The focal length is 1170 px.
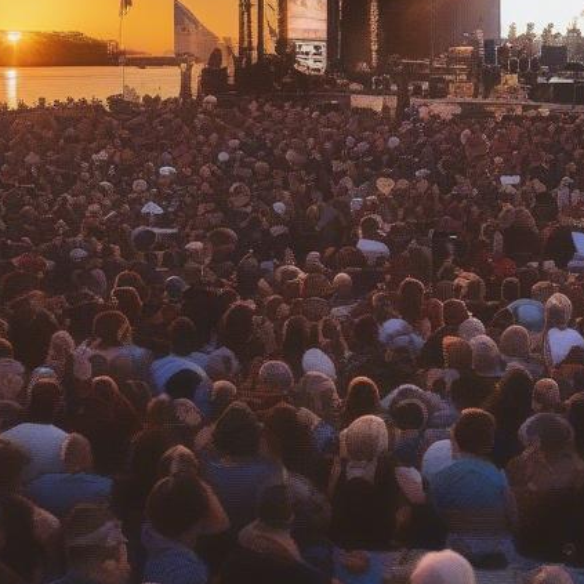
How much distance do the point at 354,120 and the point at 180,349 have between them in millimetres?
15200

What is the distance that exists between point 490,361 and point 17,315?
3297 millimetres

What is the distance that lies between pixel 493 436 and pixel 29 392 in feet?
7.51

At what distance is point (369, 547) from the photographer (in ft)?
15.9

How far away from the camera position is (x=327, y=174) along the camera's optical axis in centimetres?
1625

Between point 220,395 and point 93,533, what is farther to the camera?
point 220,395

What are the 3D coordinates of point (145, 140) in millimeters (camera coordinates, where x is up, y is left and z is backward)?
(2650, 2535, -20422)

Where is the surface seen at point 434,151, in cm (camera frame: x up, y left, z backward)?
(215, -217, -1769)

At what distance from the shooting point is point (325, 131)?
777 inches

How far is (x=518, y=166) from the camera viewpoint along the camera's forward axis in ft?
54.7

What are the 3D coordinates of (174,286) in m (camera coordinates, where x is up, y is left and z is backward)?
(0.05, 0.94, -9.58)

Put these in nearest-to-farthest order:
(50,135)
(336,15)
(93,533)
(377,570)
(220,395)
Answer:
(93,533) → (377,570) → (220,395) → (50,135) → (336,15)

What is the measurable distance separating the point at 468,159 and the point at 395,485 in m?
12.8

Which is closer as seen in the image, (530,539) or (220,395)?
(530,539)

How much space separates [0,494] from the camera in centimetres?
473

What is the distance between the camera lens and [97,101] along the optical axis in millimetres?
31720

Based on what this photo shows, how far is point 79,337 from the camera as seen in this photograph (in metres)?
8.96

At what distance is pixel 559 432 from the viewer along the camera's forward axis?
5.20m

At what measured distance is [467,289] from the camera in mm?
8830

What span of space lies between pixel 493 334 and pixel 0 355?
332cm

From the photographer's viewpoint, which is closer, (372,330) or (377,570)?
(377,570)

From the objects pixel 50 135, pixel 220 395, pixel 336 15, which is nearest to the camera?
pixel 220 395

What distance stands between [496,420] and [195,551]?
200cm
